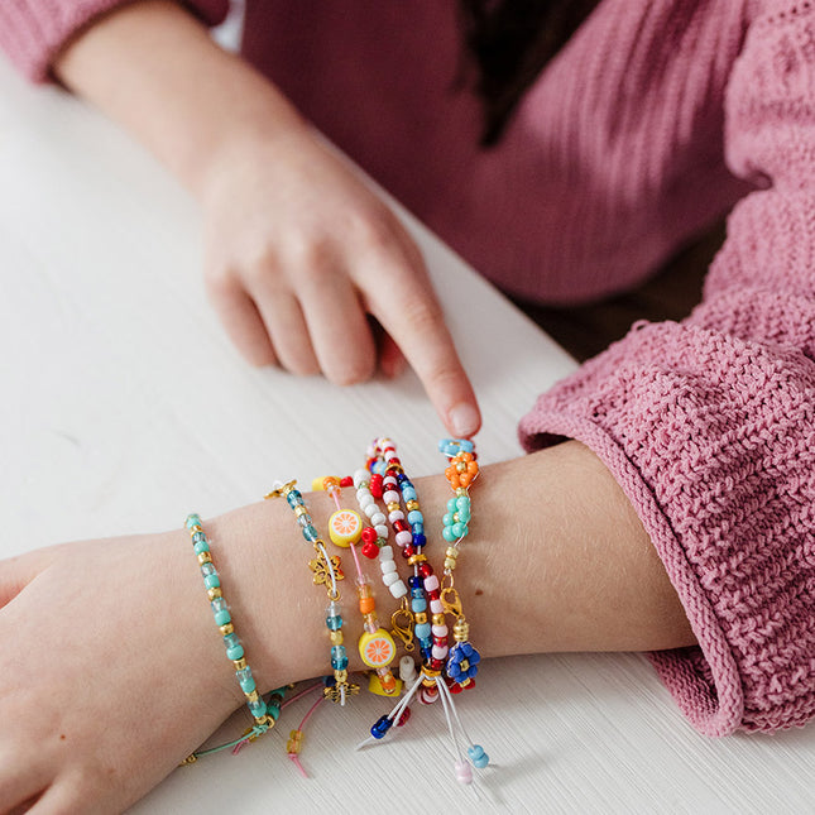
Question: Which is further into the scene, the point at (449, 391) or the dangling bead strand located at (373, 633)?
Answer: point at (449, 391)

Question: Find the distance between the point at (36, 474) and the camera. Report lengths in millimeters.
Answer: 306

Question: Checking: how far is the stacked bracelet located at (230, 642) from the dangling bead strand located at (373, 633)? Report lengths in millimeters.
Answer: 33

Question: please estimate depth for the stacked bracelet located at (230, 642)
Report lengths in millimeters.
Answer: 266

Question: Depth estimate for the seed bead strand located at (420, 565), please. Report lengths in millimeters.
Answer: 273

